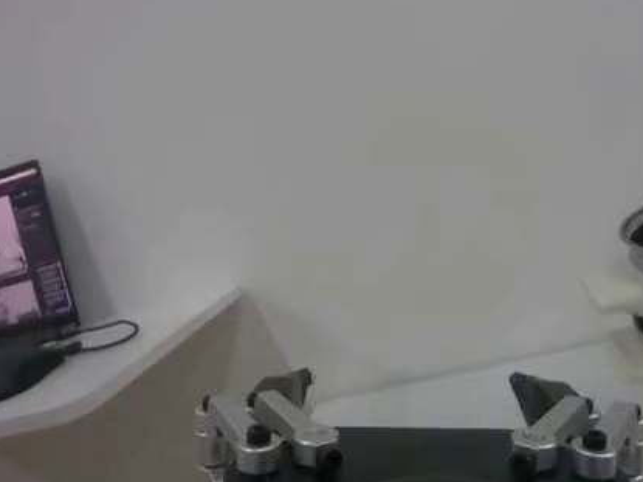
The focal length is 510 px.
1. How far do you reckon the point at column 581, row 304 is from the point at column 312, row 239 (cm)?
39.2
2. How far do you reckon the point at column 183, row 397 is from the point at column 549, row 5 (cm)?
78.4
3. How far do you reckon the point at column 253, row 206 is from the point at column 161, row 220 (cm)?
14.8
